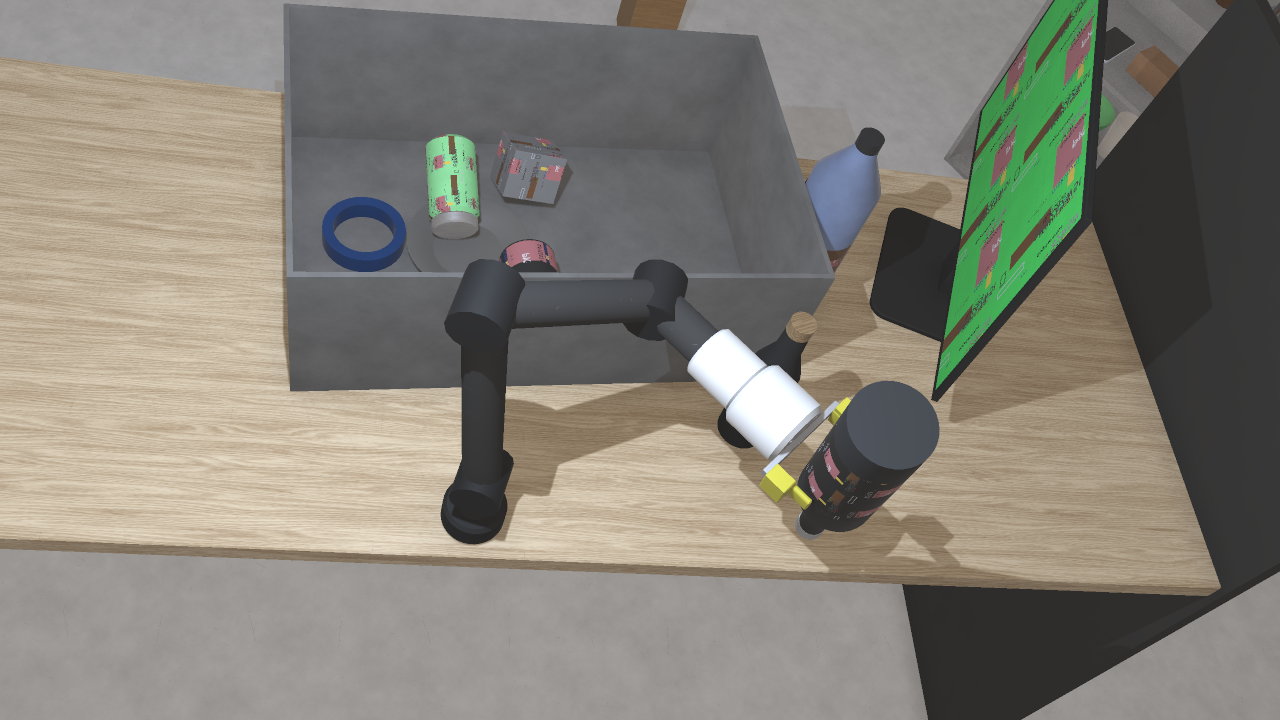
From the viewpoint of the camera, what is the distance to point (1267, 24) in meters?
1.468

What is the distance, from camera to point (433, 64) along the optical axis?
4.759ft

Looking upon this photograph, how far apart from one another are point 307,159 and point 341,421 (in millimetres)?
397

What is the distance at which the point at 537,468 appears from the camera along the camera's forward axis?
1333mm

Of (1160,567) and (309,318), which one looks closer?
(309,318)

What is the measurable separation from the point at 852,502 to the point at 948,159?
2283mm

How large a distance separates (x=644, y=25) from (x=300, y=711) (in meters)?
1.833

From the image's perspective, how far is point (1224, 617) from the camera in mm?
2474

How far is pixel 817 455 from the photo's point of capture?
100.9cm

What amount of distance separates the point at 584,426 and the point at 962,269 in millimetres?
543

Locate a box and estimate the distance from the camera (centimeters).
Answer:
(528, 168), 148.0 centimeters

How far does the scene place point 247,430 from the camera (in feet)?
4.180

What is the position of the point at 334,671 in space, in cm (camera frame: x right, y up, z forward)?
(-52.9, -53.9, 197.5)

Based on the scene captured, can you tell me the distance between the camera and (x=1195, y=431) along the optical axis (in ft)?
5.043

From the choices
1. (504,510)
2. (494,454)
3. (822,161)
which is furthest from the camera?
(822,161)

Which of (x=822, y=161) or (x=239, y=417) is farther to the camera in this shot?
(x=822, y=161)

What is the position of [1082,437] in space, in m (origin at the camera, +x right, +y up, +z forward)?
(0.602, -0.105, 1.552)

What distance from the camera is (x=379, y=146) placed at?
154.1cm
